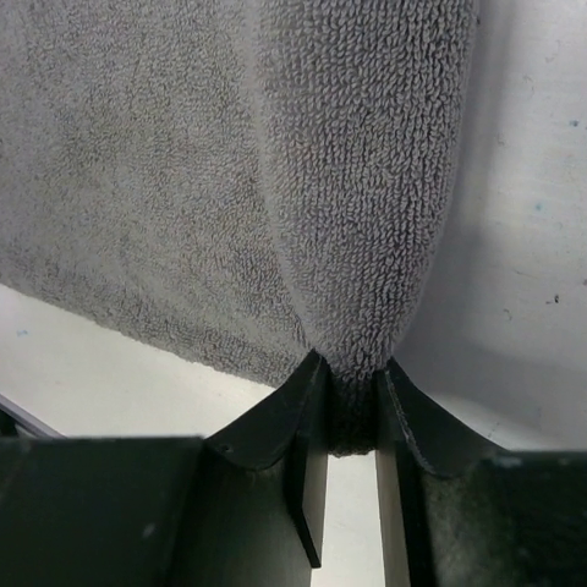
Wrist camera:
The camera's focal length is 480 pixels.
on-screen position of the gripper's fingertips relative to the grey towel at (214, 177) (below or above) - below
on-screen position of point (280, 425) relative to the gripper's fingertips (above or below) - below
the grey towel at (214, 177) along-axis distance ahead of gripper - 5 cm
